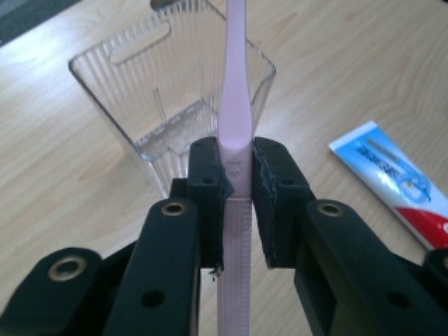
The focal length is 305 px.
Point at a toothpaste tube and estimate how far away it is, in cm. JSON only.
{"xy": [423, 203], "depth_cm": 24.5}
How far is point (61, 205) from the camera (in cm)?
27.5
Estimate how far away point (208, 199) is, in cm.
8.1
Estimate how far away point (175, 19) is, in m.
0.226
